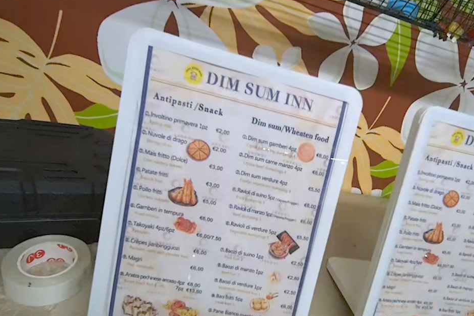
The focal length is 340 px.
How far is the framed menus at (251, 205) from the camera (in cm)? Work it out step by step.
True size ≈ 16.8 cm
Edges: (108, 184), (332, 218)
Size in the image = √((332 - 108)² + (218 - 184)²) = 227 px
Depth = focal length × true size / size in the image = 340 × 16.8 / 227 = 25.2 cm
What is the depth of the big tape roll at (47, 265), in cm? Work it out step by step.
True size ≈ 6.1 cm
Edges: (41, 236), (53, 303)
Size in the image = √((53 - 41)² + (303 - 236)²) = 68 px
Depth = focal length × true size / size in the image = 340 × 6.1 / 68 = 30.5 cm
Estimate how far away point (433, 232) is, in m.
0.301
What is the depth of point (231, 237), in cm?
26.3
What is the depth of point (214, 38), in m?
0.496
